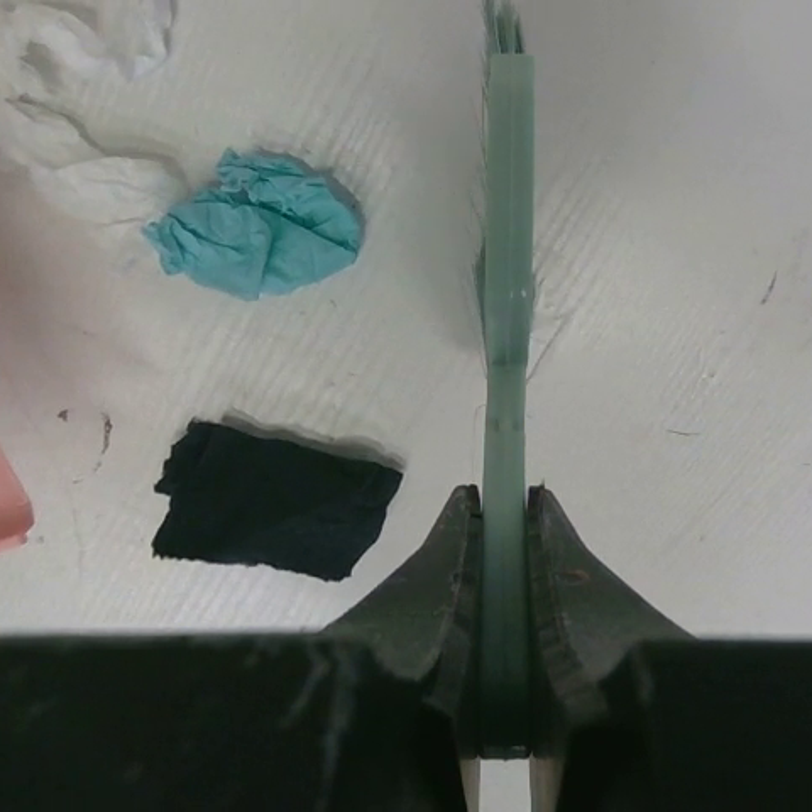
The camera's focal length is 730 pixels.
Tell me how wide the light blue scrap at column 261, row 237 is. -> Approx. 5 centimeters.
